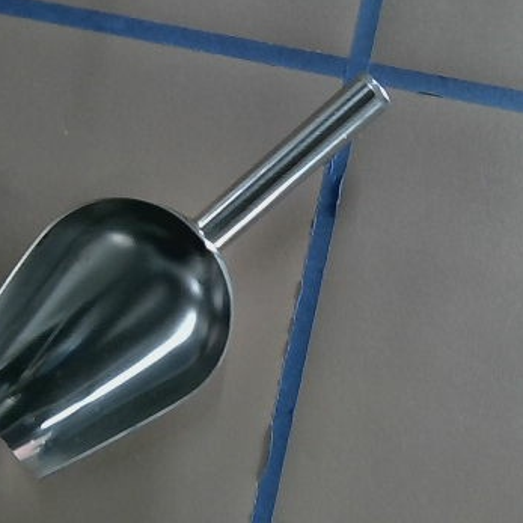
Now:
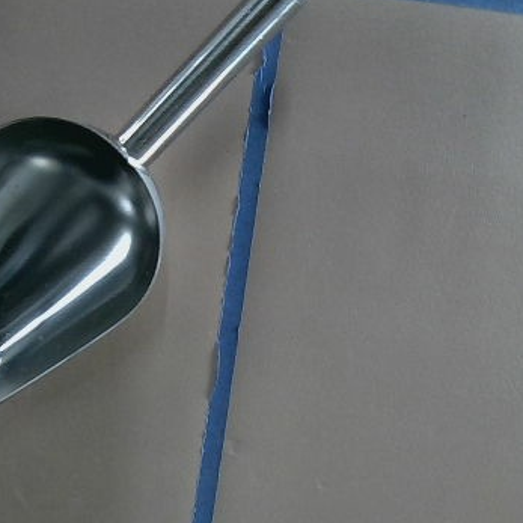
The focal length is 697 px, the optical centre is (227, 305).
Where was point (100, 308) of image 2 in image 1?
[161, 384]
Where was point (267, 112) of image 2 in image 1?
[336, 202]
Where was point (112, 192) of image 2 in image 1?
[183, 272]
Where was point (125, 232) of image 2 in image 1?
[192, 313]
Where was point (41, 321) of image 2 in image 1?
[101, 394]
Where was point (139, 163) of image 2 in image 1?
[215, 247]
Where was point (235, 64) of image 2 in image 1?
[319, 158]
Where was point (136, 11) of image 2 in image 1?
[214, 98]
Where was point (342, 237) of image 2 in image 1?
[403, 328]
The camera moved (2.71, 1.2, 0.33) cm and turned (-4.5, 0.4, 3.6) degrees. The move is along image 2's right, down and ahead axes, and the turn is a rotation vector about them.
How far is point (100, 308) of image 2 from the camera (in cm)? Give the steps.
Same point in image 1: (161, 384)
Lens distortion: small
Corrected for the turn = (161, 384) rotated by (4.5, -0.4, -3.6) degrees = (160, 333)
Shift in x = 160 − 100 = 60 px
Pixels from centre = 160 − 227 = -67 px
Depth = (focal length × move right − pixels from centre × move ahead) / shift = (697 × 2.71 − (-67) × 0.33) / 60 = (1888.87 − (-22.11)) / 60 = 1910.98 / 60 = 31.8 cm
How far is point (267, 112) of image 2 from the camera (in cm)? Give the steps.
Same point in image 1: (336, 202)
Lens distortion: small
Corrected for the turn = (336, 202) rotated by (4.5, -0.4, -3.6) degrees = (324, 139)
Shift in x = 324 − 267 = 57 px
Pixels from centre = 324 − 227 = 97 px
Depth = (focal length × move right − pixels from centre × move ahead) / shift = (697 × 2.71 − 97 × 0.33) / 57 = (1888.87 − 32.01) / 57 = 1856.86 / 57 = 32.6 cm
